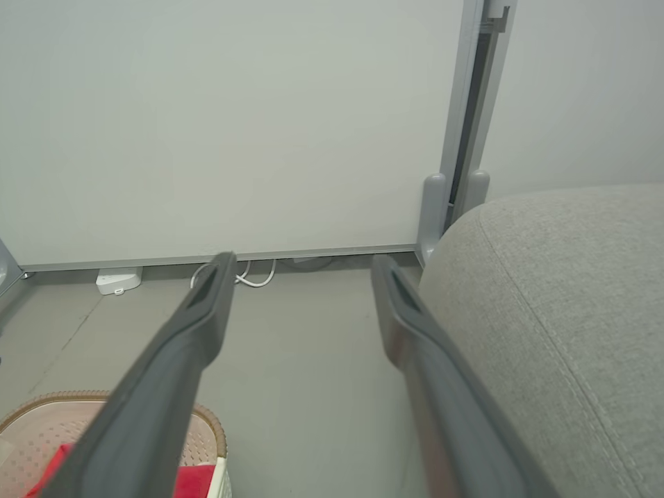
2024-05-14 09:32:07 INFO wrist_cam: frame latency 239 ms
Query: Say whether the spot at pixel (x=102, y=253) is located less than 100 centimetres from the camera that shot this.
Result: Yes
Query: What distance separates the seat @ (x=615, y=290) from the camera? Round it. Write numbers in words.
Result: Twenty-three centimetres
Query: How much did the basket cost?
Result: I can't tell from the photo.
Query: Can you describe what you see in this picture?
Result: Two grey gripper fingers reach out over a grey floor, with a pale basket holding something red at the lower left, a rounded grey fabric-covered piece of furniture on the right, and large white panels behind, with a white cable on the floor near them.
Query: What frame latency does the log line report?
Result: 239 ms
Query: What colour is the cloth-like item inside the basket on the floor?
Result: It is red.
